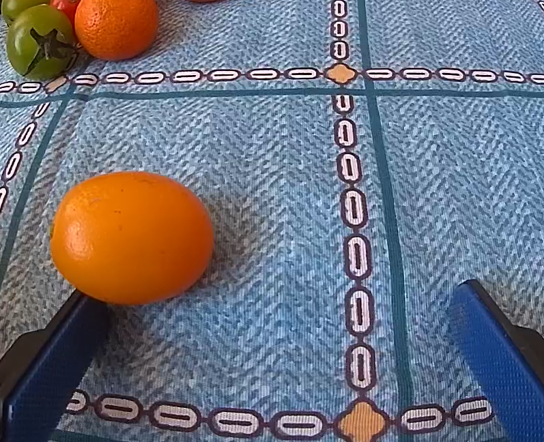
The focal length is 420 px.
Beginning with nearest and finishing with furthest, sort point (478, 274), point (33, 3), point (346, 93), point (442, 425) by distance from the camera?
point (442, 425) < point (478, 274) < point (346, 93) < point (33, 3)

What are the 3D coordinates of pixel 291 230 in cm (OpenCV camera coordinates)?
(0.6, 0.3, 12.5)

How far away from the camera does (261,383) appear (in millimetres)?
103

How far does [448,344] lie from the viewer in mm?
106

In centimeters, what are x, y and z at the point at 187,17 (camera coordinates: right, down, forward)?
(-4.2, -9.9, 18.6)

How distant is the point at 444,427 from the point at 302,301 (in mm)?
53

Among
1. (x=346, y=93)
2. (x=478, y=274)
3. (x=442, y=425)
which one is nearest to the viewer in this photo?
(x=442, y=425)

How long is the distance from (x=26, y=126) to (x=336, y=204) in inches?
5.10

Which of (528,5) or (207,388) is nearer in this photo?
(207,388)

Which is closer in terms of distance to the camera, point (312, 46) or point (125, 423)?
point (125, 423)

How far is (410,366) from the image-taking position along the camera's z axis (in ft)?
0.338

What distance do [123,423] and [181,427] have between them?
1.6cm

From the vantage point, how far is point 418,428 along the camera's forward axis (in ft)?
0.310

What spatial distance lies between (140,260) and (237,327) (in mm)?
34

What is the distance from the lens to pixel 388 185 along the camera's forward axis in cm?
13.1

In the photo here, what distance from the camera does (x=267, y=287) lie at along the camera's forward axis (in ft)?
0.384

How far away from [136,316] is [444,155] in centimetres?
11.3

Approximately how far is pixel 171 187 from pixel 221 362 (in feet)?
0.157

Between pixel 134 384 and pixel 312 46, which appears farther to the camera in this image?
pixel 312 46

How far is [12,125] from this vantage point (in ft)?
0.504

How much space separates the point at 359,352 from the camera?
10.7 cm

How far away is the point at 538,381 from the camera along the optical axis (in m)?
0.064

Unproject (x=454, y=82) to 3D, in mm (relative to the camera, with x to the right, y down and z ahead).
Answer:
(76, -56, 155)
